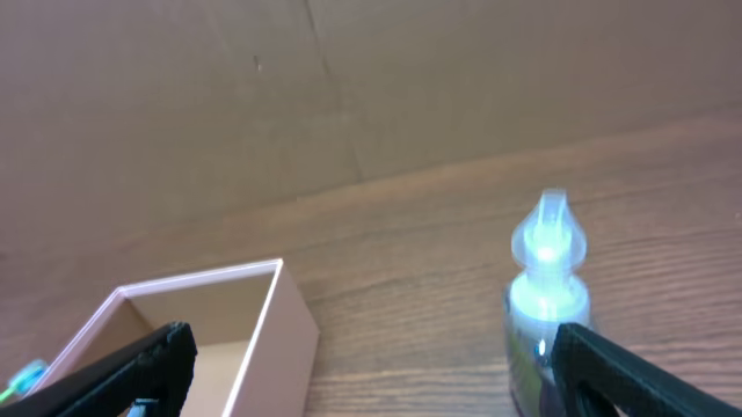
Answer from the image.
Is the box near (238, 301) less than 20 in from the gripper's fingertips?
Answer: Yes
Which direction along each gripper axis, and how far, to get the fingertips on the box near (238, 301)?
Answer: 5.3 in left, then 6.9 in down, then 9.3 in forward
